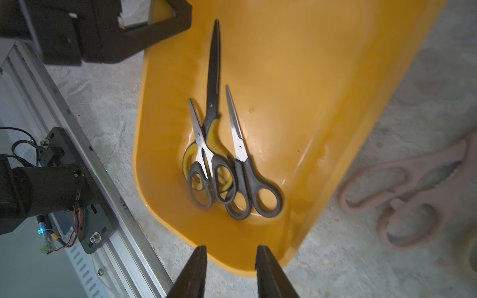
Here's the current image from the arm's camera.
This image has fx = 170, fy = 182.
> The gripper stays where it is. In which sideways direction in the picture should the pink scissors seen at (x=419, y=168) be moved to line up with it? Answer in JSON.
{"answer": "left"}
> What direction should the gripper shift laterally to get farther from the black-handled scissors seen at (x=250, y=182)? Answer in JSON.
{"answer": "left"}
